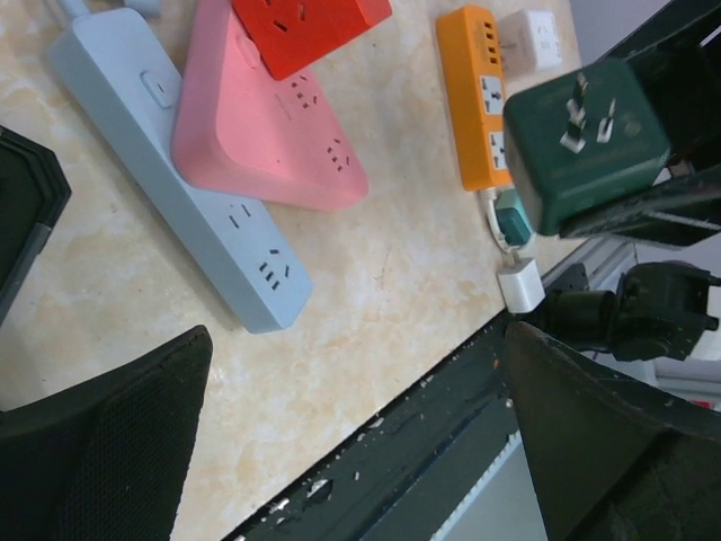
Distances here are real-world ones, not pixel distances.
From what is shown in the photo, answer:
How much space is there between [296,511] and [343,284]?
0.495 feet

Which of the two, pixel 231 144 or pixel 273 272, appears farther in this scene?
pixel 273 272

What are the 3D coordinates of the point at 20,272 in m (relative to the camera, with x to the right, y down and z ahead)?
(-0.118, 0.001, 0.168)

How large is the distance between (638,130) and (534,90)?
48 mm

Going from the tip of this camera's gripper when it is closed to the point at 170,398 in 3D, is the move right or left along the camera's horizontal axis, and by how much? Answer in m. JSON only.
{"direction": "left", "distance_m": 0.044}

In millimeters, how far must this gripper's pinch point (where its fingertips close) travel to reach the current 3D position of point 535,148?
125

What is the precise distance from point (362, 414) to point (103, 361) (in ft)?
0.60

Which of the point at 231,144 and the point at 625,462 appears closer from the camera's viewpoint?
the point at 625,462

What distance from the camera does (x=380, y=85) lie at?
15.08 inches

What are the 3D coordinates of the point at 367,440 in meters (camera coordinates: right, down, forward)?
(0.005, 0.123, 0.354)

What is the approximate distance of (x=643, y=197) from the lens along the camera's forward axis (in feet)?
0.70

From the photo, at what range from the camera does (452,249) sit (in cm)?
43.8

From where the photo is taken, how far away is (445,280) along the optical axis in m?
0.43

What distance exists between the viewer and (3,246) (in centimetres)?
16.6

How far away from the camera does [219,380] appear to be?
27.8 cm

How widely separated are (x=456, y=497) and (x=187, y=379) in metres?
0.36

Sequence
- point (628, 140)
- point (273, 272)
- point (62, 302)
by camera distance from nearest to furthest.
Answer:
point (628, 140) → point (62, 302) → point (273, 272)

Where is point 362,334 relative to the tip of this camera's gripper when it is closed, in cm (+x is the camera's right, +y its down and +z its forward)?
(0.1, 2.7, 20.7)

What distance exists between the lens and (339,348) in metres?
0.34

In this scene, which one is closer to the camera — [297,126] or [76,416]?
[76,416]

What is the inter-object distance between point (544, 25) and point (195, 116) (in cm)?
38.1

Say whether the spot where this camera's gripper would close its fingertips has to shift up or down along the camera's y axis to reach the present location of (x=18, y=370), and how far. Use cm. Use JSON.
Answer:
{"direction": "down", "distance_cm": 2.5}

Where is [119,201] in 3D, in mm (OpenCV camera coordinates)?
(-122, -35, 245)

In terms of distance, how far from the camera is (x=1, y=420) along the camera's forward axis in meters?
0.08

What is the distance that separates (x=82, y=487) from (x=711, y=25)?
28.8cm

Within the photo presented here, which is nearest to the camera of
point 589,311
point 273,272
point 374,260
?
point 273,272

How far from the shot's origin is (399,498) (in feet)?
1.21
